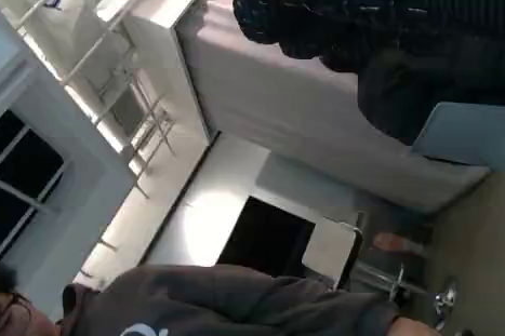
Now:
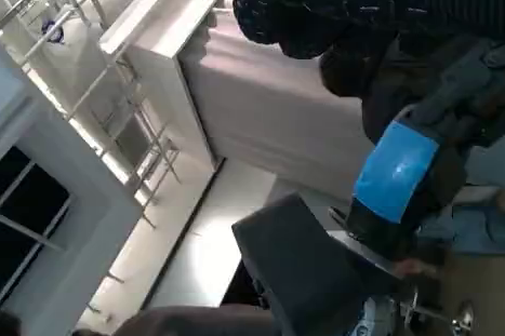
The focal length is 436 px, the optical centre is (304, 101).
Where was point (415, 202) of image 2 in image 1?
moved
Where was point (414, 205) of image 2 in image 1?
moved
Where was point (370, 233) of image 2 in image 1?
moved
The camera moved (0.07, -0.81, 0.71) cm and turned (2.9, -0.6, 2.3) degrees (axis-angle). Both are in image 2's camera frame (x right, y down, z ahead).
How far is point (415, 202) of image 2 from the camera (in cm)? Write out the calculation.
Same point in image 1: it moved, so can't triangulate
Depth ≈ 21.0 cm
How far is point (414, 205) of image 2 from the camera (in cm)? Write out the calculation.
Same point in image 1: it moved, so can't triangulate
Depth ≈ 21.0 cm
